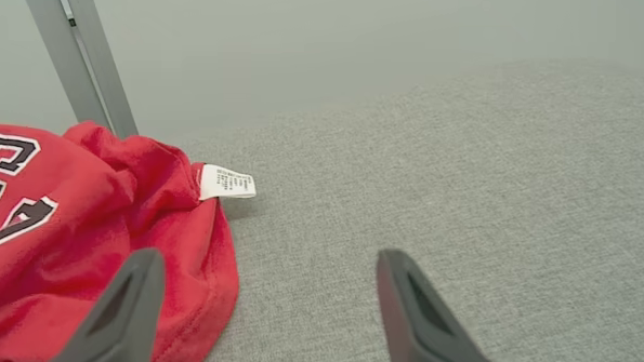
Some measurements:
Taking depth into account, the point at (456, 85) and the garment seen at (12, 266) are 36.8 centimetres apart.
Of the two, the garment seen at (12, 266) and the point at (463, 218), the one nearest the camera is the garment seen at (12, 266).
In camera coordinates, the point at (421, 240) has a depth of 27.7 centimetres.
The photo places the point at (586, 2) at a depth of 76.4 centimetres.
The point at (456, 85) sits 46.1 centimetres from the camera.
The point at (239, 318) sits 23.7 centimetres from the camera.
